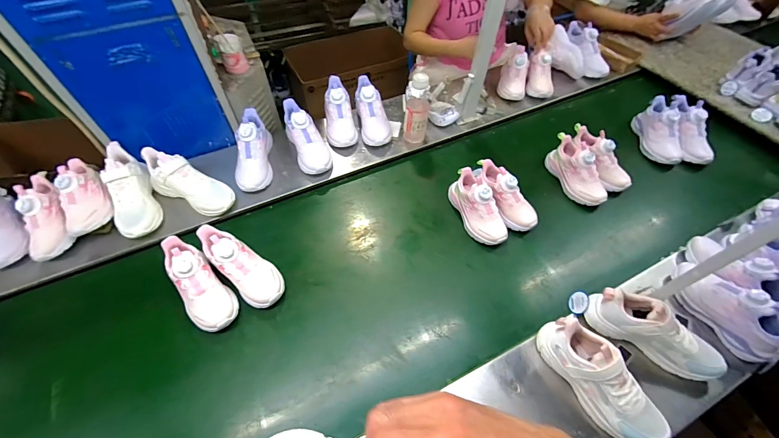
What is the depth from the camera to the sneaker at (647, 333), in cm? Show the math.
Edges: (590, 294), (726, 370)
True span parallel to the image plane ≈ 28.3 cm
Span in pixels = √((726 - 590)² + (370 - 294)²) = 156 px
Focal length ≈ 330 px
Depth = focal length · true span / span in pixels = 330 · 28.3 / 156 = 59.9 cm
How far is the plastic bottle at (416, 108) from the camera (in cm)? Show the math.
Edges: (417, 73), (415, 144)
True span parallel to the image plane ≈ 19.1 cm
Span in pixels = √((417 - 415)² + (144 - 73)²) = 71 px
Depth = focal length · true span / span in pixels = 330 · 19.1 / 71 = 88.8 cm
